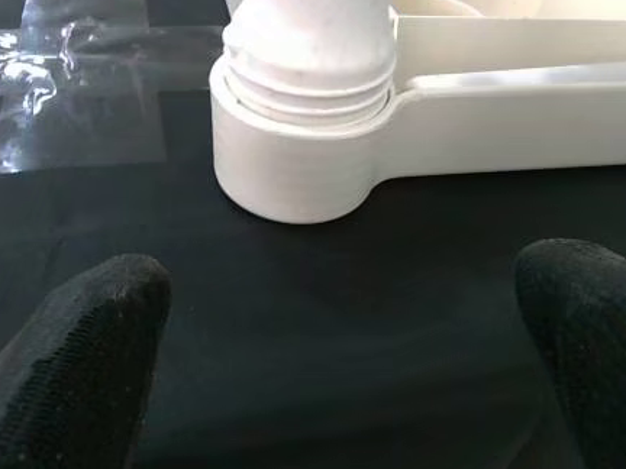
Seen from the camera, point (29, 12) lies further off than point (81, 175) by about 3 inches.
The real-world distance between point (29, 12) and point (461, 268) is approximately 10 inches.
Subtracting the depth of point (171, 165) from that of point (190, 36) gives 3 inches.
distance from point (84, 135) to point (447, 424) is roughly 7 inches
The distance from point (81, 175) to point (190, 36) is 5 inches.
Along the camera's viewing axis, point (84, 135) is 9 inches out.
